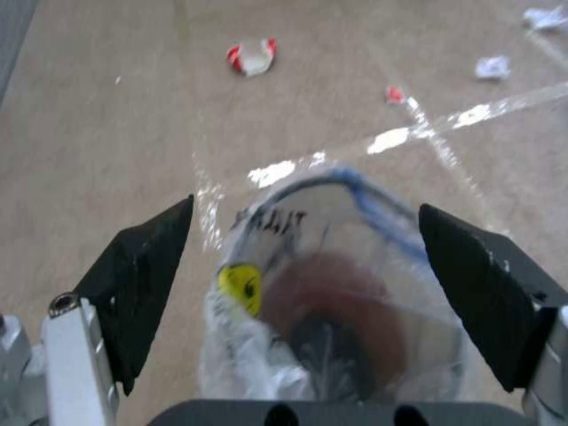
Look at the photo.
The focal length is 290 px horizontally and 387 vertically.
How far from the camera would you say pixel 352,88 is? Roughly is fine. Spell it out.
Thirty-four inches
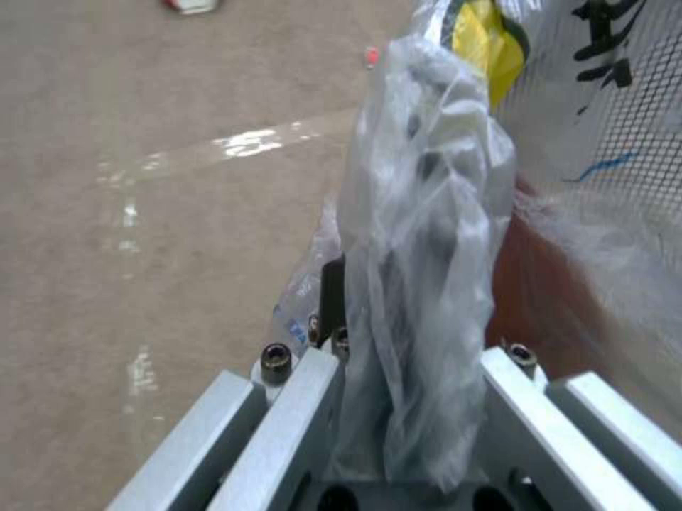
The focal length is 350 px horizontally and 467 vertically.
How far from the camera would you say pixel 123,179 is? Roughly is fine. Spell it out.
Twenty-three inches
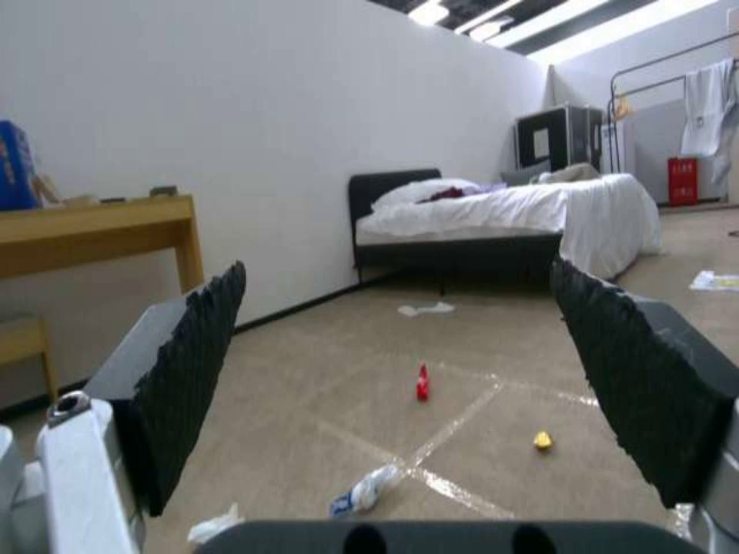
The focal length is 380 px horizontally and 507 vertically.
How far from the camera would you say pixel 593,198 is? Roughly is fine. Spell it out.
Ninety inches
